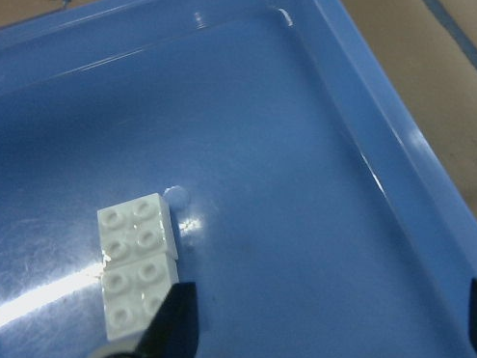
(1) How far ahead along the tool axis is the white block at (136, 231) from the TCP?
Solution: 65 mm
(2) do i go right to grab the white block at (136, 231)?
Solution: no
